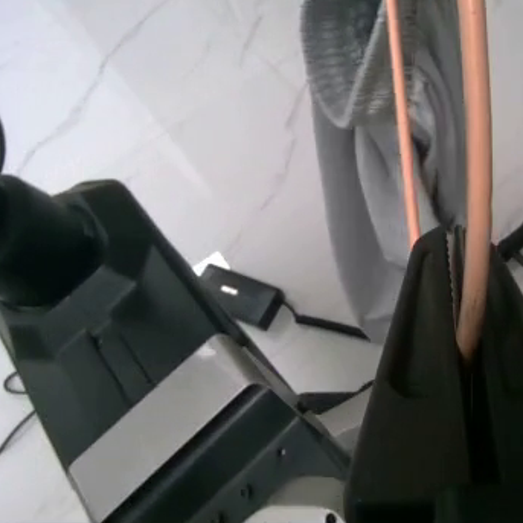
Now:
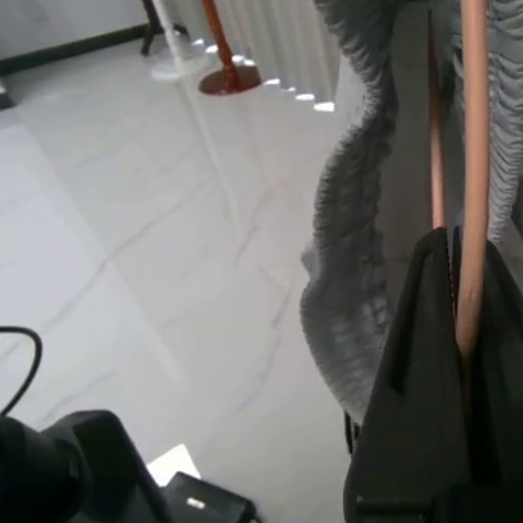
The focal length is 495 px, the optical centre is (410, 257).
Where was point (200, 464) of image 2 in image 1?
[229, 257]
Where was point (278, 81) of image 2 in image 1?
out of view
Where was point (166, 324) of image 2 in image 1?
[179, 126]
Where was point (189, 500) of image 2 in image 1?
[223, 288]
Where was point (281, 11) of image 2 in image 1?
out of view
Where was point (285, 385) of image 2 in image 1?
[305, 185]
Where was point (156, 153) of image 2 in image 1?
out of view
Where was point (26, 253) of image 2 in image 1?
[21, 54]
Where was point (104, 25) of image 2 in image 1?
out of view
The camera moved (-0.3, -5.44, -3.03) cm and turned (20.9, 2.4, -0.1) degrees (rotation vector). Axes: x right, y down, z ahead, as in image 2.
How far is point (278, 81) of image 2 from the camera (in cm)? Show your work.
Same point in image 1: out of view, so can't triangulate
Depth by eye ≈ 275.5 cm
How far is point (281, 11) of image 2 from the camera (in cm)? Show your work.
Same point in image 1: out of view, so can't triangulate
Depth by eye ≈ 233.9 cm
